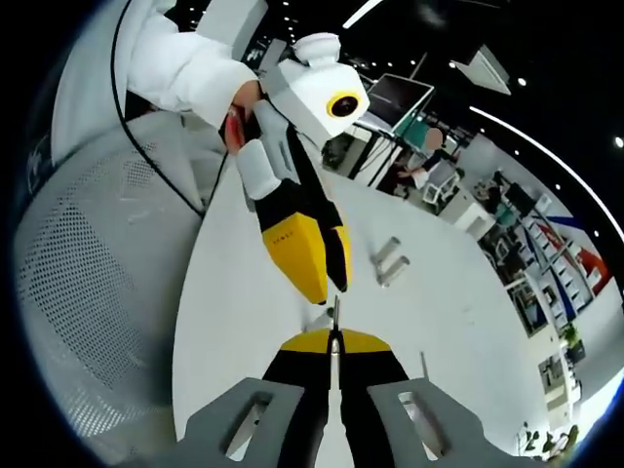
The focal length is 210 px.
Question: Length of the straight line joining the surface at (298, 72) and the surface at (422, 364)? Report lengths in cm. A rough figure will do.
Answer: 39

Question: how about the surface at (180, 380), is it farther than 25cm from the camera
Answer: No.

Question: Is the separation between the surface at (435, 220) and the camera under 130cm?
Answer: Yes.

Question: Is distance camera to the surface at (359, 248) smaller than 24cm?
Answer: No.

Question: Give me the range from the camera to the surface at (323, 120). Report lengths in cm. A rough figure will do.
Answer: 14

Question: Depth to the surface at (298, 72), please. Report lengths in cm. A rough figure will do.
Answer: 11

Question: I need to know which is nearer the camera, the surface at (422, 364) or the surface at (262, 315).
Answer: surface at (262, 315)

